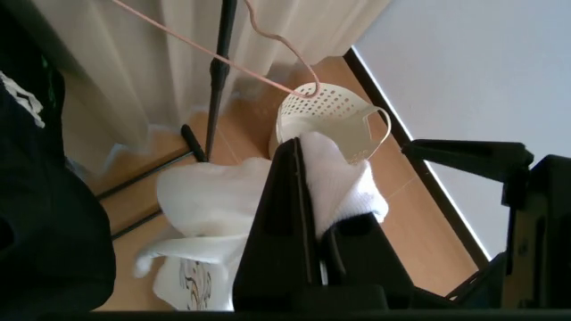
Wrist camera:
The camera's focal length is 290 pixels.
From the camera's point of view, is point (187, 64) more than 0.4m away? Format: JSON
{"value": true}
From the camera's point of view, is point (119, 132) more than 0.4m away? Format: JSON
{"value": true}
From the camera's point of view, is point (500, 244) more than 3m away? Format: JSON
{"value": false}
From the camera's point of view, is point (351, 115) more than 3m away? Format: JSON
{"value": false}
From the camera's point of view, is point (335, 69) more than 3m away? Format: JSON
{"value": false}
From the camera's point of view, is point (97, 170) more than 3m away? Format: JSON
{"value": false}
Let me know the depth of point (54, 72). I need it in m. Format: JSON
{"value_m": 0.616}
